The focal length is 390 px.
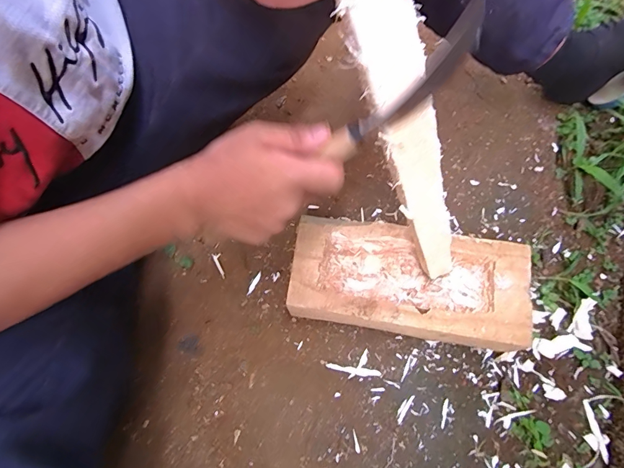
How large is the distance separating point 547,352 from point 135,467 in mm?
482

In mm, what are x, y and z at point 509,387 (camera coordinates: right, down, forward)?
(230, 179, 453)

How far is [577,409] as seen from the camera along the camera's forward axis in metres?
0.434

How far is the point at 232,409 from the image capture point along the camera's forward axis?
0.445 metres

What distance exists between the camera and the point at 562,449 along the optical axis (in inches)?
16.66

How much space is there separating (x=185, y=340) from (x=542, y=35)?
54.6 centimetres

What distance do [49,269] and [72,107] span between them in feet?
0.361

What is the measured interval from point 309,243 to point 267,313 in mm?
110

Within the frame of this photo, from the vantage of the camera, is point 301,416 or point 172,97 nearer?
point 172,97

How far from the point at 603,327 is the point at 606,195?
0.172 meters

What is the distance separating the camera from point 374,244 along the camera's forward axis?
0.469 meters

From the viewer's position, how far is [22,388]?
27.9cm

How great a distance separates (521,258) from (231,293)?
34.5 cm

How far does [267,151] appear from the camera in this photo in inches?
11.66

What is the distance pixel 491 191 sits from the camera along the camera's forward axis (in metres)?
0.533

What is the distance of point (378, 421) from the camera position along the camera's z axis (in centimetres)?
43.0

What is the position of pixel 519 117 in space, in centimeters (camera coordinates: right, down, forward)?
(31.6, -17.7, 59.1)

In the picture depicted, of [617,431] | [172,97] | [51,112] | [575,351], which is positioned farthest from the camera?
[575,351]

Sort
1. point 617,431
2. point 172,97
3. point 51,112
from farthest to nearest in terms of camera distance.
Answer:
1. point 617,431
2. point 172,97
3. point 51,112

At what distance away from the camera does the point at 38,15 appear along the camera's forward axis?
21.8cm

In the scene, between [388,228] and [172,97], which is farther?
[388,228]

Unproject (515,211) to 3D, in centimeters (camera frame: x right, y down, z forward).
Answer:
(27.1, -2.9, 51.9)

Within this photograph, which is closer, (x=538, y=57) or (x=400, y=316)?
(x=400, y=316)
